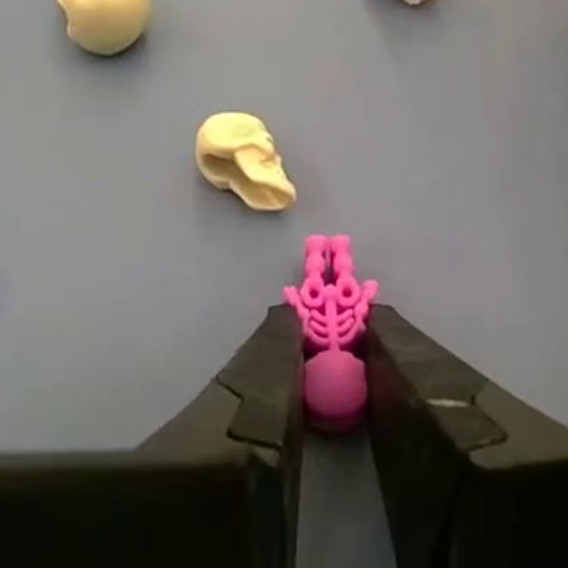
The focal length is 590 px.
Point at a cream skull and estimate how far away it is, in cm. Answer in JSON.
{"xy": [245, 162], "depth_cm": 11.7}
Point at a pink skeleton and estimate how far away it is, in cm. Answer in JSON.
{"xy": [333, 326], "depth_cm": 10.3}
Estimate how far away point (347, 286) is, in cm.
10.8
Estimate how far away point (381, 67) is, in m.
0.146
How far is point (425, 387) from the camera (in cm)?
7.5
